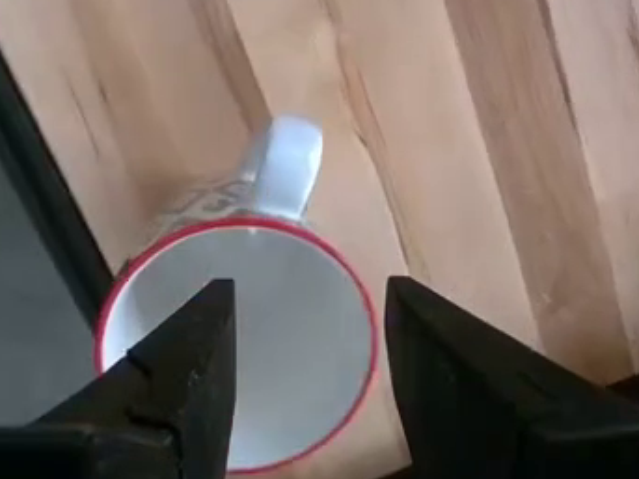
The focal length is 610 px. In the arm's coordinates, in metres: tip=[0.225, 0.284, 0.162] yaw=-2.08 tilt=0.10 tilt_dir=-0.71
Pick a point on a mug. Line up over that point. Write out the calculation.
Mug: pixel (233, 235)
Spot straight below the gripper: (291, 203)
Gap right in the image ~ -0.016 m
Gap up in the image ~ -0.008 m
Image right, in the arm's axes = (cos(yaw), sin(yaw)) = (cos(-2.08), sin(-2.08)) = (-0.487, -0.873)
Image up, in the arm's axes = (-sin(yaw), cos(yaw)) = (0.873, -0.487)
Move = gap right * image right + gap up * image up = -0.016 * (-0.487, -0.873) + (-0.008) * (0.873, -0.487) = (0.001, 0.018) m
New position = tip + move = (0.225, 0.284) + (0.001, 0.018) = (0.226, 0.302) m
Length of the move = sqrt(0.001**2 + 0.018**2) = 0.018 m
Lined up before the move (within 0.02 m)? 0.018 < 0.02, so yes
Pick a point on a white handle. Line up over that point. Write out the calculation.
White handle: pixel (282, 163)
Spot straight below the gripper: (291, 203)
Gap right in the image ~ -0.003 m
Gap up in the image ~ 0.011 m
Image right, in the arm's axes = (cos(yaw), sin(yaw)) = (cos(-2.08), sin(-2.08)) = (-0.487, -0.873)
Image up, in the arm's axes = (-sin(yaw), cos(yaw)) = (0.873, -0.487)
Move = gap right * image right + gap up * image up = -0.003 * (-0.487, -0.873) + 0.011 * (0.873, -0.487) = (0.011, -0.003) m
New position = tip + move = (0.225, 0.284) + (0.011, -0.003) = (0.236, 0.281) m
Length of the move = sqrt(0.011**2 + (-0.003)**2) = 0.011 m
Lined up before the move (within 0.02 m)? 0.011 < 0.02, so yes
